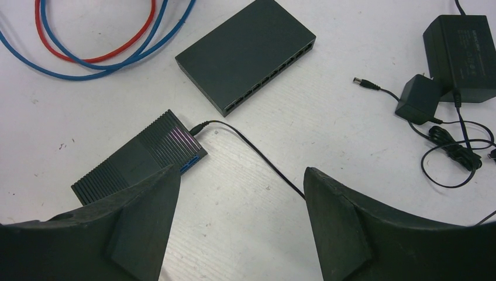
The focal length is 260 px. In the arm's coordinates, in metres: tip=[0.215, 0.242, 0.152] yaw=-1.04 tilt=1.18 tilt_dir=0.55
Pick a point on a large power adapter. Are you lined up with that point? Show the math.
Large power adapter: pixel (460, 51)
Spot straight below the gripper: (249, 195)
Offset right in the picture ~ 0.257 m
Offset up in the picture ~ 0.165 m
Picture right, in the arm's axes = (cos(yaw), sin(yaw)) = (cos(-1.04), sin(-1.04)) = (0.506, -0.862)
Picture up, in the arm's axes = (-sin(yaw), cos(yaw)) = (0.862, 0.506)
Move = offset right * picture right + offset up * picture up = 0.257 * (0.506, -0.862) + 0.165 * (0.862, 0.506) = (0.272, -0.138) m
Goal = tip + move = (0.215, 0.242) + (0.272, -0.138) = (0.487, 0.104) m
Distance to move = sqrt(0.272**2 + (-0.138)**2) = 0.305 m
Lined up (within 0.02 m)? 0.305 >= 0.02, so no
